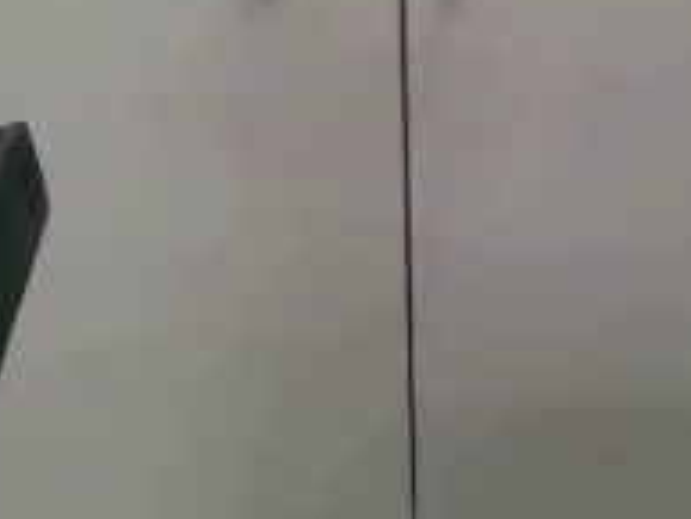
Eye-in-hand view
need distance the spot at (374, 144) to the spot at (538, 162)
(Unit: cm) Roughly is fine.
Answer:
7
please estimate depth for the spot at (621, 148)
(Unit: cm) Roughly is fine.
Answer:
50
Between the spot at (184, 484) and the spot at (653, 177), which is at greater depth?
Answer:
spot at (184, 484)
Depth check: which is nearer the camera, the spot at (195, 510) or the spot at (374, 144)?
Answer:
spot at (374, 144)
How far does the spot at (238, 470) lie from the point of view of this shot, in cm? Roughly is fine.
Answer:
65
Say the depth of the spot at (538, 162). (Unit: cm) Roughly is fine.
Answer:
51
How far do you reckon the spot at (184, 484) is from the spot at (653, 177), in cm? Roughly is fine.
Answer:
31
